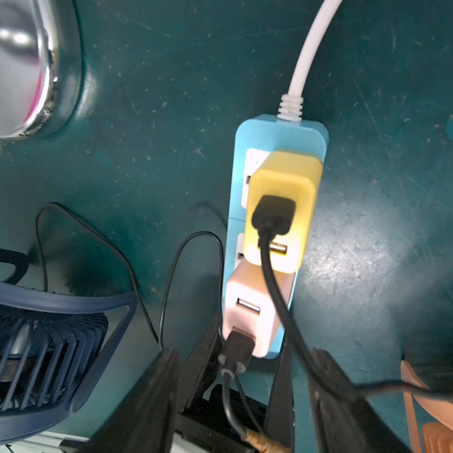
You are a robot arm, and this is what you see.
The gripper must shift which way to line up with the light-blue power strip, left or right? Right.
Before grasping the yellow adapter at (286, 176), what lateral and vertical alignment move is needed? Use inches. 0.8 inches to the right, then 2.2 inches up.
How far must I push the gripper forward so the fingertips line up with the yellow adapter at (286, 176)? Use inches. About 1.5 inches.
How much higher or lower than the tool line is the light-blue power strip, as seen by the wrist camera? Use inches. 2.6 inches up.
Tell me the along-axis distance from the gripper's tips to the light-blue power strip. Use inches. About 3.1 inches.
